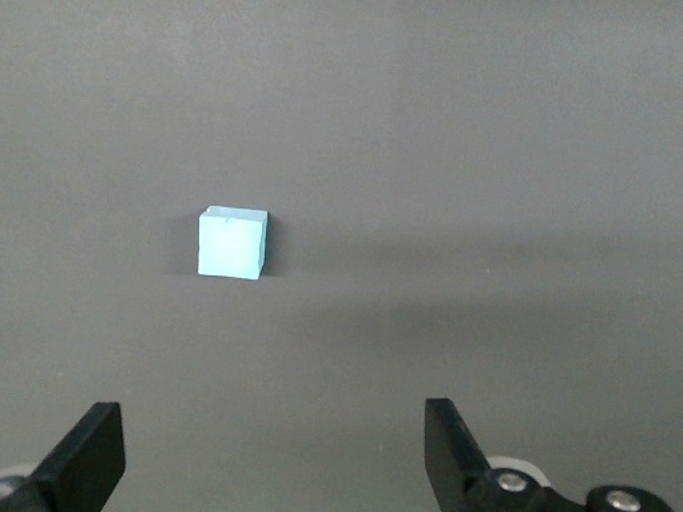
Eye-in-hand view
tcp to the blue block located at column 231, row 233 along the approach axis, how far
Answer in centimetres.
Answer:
34.5 cm
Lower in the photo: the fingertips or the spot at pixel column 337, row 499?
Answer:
the spot at pixel column 337, row 499
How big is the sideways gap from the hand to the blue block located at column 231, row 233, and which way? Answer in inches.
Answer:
left: 2.6 in
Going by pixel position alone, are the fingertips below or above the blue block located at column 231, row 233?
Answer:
below
